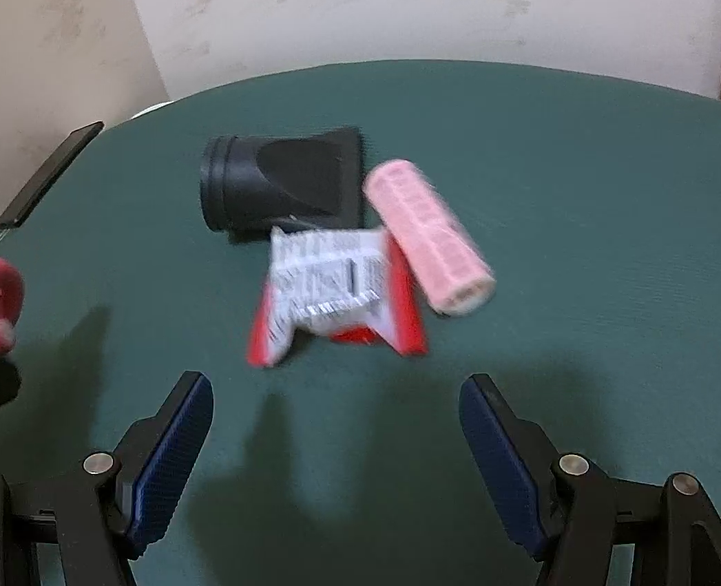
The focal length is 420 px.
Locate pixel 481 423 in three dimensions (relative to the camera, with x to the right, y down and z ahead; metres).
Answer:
(0.030, 0.033, 0.099)

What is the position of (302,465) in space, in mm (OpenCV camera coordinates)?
(-20, 63, 145)

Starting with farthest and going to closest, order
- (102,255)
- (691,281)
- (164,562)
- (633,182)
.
(102,255)
(633,182)
(691,281)
(164,562)

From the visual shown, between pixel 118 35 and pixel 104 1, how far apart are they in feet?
0.19

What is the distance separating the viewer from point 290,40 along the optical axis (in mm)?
472

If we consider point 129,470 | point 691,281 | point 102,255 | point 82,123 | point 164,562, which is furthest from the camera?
point 82,123

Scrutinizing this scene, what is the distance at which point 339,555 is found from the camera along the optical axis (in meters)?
0.12

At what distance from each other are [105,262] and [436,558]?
0.25 meters

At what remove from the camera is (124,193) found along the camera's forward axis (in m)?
0.28

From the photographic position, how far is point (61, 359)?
196 millimetres

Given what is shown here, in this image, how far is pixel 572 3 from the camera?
0.35 m

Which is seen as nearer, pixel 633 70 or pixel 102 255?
pixel 102 255

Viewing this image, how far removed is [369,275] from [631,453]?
12.0 cm

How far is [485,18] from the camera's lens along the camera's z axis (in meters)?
0.40

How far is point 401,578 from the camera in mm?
114

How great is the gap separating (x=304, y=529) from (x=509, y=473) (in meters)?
0.08

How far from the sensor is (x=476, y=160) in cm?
20.3

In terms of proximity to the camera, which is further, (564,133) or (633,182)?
(564,133)

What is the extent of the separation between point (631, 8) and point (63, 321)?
0.61 meters

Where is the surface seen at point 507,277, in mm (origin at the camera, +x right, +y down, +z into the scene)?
(62, -6, 172)

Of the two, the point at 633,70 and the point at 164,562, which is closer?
the point at 164,562

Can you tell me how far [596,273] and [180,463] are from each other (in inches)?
6.57

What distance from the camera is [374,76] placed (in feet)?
0.82
